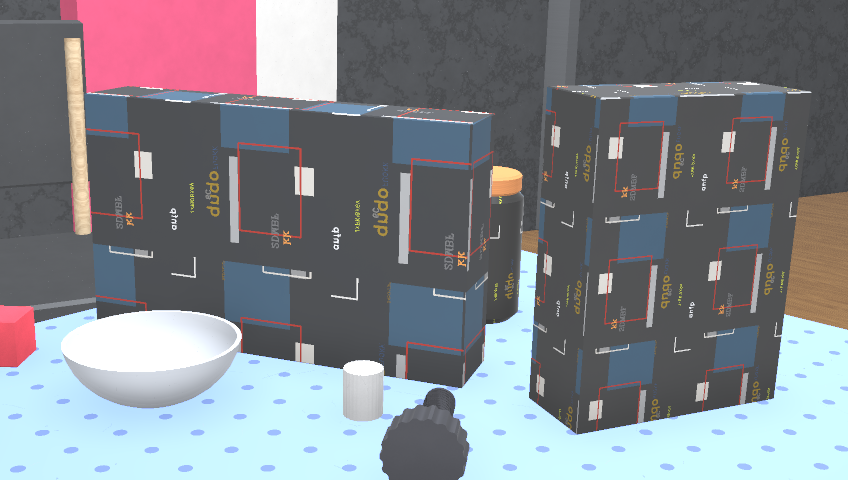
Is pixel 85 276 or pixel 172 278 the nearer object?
pixel 172 278

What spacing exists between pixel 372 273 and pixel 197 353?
13.7 cm

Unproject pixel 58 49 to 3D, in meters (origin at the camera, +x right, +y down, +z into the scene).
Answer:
(-0.650, -0.339, 1.845)

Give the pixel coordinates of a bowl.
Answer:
(151, 351)

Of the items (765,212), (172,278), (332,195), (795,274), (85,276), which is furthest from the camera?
(795,274)

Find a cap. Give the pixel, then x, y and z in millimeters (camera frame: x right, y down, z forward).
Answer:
(363, 390), at (-38, 96, 660)

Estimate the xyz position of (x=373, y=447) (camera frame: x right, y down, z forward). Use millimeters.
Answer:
(-31, 126, 631)

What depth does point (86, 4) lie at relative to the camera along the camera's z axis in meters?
2.305

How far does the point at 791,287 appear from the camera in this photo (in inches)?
130.39

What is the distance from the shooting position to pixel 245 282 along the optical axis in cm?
75.9

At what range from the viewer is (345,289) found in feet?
2.406

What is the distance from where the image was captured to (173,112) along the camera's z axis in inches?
29.33

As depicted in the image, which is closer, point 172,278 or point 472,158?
point 472,158

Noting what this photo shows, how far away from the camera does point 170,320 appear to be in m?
0.744

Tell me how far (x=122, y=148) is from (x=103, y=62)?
171.0 centimetres

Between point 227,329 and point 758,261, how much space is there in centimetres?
36.2

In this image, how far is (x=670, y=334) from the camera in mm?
666

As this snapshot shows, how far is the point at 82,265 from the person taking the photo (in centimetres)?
174.3

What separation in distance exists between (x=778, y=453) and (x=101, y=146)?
1.698 feet
